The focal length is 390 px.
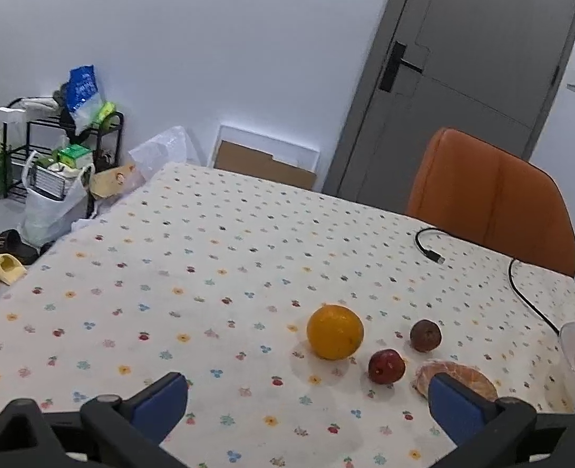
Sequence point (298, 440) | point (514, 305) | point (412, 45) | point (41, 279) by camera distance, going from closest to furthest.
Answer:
point (298, 440) → point (41, 279) → point (514, 305) → point (412, 45)

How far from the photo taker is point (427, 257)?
1.545 feet

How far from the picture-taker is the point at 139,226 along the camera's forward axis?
0.352 metres

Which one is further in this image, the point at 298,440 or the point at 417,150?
the point at 417,150

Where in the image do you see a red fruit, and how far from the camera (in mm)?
(386, 367), 241 mm

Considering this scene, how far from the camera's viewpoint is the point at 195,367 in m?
0.222

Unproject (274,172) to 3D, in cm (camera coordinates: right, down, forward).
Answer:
(-5.9, -27.1, 171.0)

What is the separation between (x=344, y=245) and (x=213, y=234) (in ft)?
0.482

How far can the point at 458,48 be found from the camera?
58.01 inches

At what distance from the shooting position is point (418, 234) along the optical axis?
1.693 ft

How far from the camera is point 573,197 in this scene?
1246 millimetres

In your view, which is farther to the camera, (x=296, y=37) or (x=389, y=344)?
(x=296, y=37)

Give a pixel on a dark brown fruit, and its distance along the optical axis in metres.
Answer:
(426, 335), 0.288 metres

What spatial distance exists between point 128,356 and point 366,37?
1.645 m

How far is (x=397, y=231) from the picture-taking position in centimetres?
52.1

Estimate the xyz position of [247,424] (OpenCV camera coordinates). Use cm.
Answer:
(-2.3, 10.3, 19.4)

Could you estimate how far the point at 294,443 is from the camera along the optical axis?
0.623 feet

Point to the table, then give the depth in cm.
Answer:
(219, 269), 32.3 cm

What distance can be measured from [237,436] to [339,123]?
162.8 cm

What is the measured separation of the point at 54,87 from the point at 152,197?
5.819 feet
